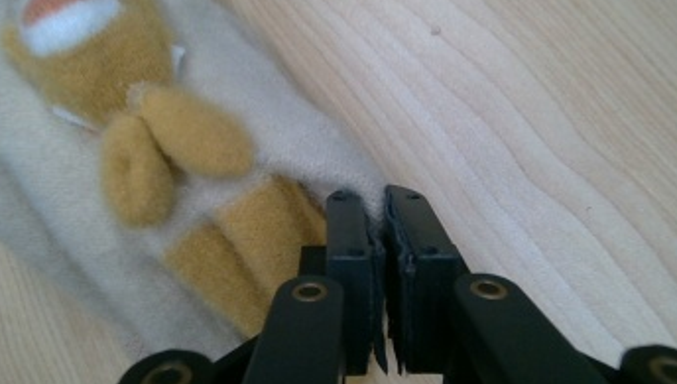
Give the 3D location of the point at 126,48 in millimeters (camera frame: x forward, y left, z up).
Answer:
(131, 66, 45)

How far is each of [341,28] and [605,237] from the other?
0.426 ft

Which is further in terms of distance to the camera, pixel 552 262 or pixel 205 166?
pixel 552 262

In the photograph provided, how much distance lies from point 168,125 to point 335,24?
92 mm

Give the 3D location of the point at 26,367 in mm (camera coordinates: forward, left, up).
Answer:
(149, 110, -62)

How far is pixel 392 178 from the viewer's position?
0.533ft

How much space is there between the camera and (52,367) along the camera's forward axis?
149 millimetres

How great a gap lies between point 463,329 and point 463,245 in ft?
0.320

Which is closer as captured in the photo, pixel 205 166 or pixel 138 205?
pixel 205 166

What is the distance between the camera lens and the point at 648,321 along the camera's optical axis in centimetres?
14.8

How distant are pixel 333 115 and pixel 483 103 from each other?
59 mm

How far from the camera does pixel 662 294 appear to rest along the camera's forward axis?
0.492ft

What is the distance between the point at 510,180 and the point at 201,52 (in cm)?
12.1

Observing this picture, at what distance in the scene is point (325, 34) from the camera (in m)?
0.178

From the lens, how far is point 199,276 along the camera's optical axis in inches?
4.06

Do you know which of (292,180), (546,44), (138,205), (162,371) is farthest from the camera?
(546,44)

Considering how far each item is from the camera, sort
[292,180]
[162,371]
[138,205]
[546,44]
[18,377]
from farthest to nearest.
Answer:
1. [546,44]
2. [18,377]
3. [138,205]
4. [292,180]
5. [162,371]

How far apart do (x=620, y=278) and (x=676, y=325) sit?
0.075 ft

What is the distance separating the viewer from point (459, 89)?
0.559 ft

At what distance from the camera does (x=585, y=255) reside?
154mm

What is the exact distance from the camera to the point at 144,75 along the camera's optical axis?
5.19 inches

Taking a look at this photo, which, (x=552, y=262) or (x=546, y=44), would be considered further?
(x=546, y=44)

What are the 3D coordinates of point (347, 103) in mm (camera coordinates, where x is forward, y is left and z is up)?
(170, -4, 35)
